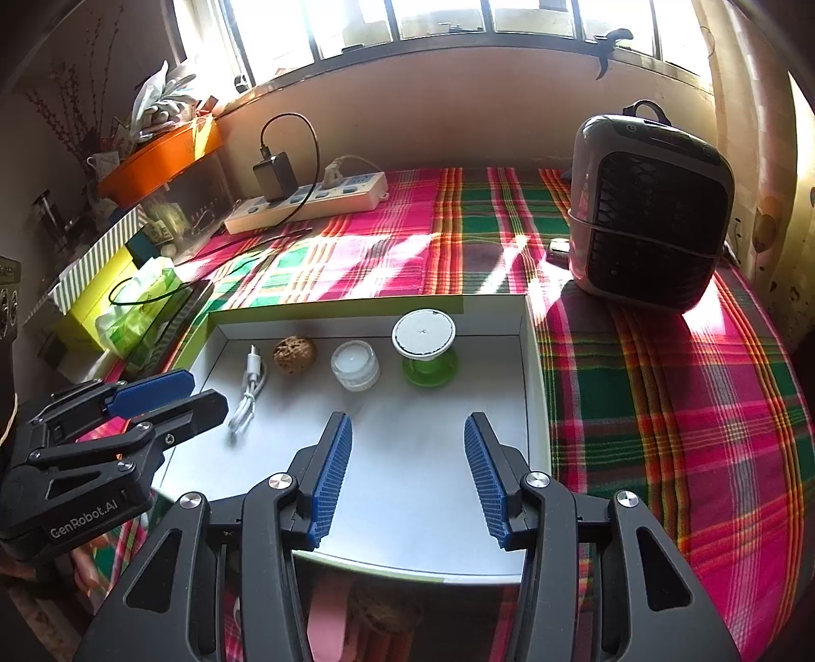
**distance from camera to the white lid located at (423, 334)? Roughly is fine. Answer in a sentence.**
The camera is separated from the white lid located at (423, 334) by 165 millimeters.

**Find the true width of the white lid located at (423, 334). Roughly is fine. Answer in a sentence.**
The width across the white lid located at (423, 334) works out to 33 millimeters.

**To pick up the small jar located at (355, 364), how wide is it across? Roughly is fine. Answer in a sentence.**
For the small jar located at (355, 364), the width is 26 millimeters.

